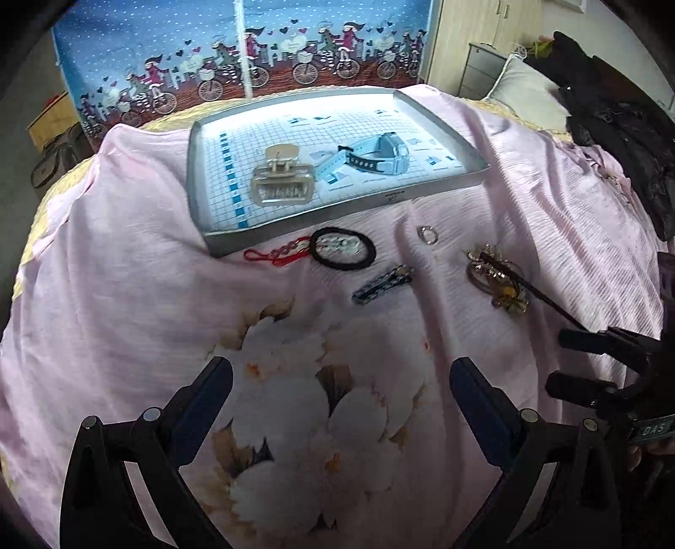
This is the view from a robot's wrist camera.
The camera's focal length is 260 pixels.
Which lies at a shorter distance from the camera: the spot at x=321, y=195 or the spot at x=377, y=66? The spot at x=321, y=195
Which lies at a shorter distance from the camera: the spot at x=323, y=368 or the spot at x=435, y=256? The spot at x=323, y=368
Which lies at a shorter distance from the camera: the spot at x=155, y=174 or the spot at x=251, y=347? The spot at x=251, y=347
